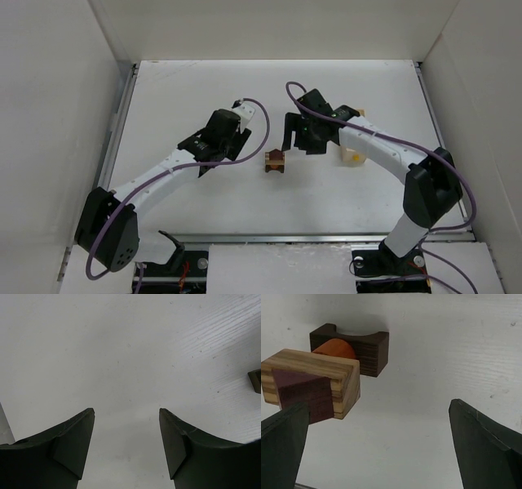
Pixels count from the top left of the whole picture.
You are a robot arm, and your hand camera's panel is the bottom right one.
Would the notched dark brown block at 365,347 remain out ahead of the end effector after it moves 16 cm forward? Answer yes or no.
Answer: no
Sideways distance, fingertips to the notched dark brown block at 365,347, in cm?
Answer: left: 1.2 cm
